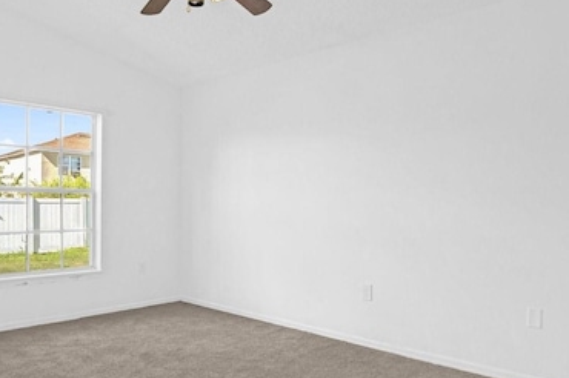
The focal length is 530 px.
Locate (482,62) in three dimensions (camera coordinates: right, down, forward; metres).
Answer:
(1.33, -0.86, 3.76)

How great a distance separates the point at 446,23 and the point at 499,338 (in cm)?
221

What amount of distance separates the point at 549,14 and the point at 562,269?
158cm

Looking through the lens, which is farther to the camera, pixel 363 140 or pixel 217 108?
pixel 217 108

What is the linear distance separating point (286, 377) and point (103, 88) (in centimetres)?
342

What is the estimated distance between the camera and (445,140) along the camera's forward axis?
3.92 meters

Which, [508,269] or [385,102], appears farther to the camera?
[385,102]

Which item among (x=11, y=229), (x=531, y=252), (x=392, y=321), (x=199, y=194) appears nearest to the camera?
(x=531, y=252)

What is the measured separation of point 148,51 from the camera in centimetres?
512

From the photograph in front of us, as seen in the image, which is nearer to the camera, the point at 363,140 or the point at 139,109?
the point at 363,140

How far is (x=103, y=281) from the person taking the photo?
5.22 m

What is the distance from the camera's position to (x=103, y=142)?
5.24 metres

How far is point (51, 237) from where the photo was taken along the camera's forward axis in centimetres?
509

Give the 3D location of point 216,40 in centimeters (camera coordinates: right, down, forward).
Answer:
(-61, -131, 472)

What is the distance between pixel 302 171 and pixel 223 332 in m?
1.59

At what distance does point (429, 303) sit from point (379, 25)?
83.4 inches

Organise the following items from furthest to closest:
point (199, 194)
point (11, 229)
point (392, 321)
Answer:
point (199, 194), point (11, 229), point (392, 321)

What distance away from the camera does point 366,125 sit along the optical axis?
172 inches

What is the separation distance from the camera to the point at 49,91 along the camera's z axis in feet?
15.8

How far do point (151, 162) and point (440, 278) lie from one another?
325 cm

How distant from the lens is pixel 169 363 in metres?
3.66

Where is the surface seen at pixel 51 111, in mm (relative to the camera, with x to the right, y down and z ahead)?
(-2217, -738, 4908)

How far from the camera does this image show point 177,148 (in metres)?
5.93
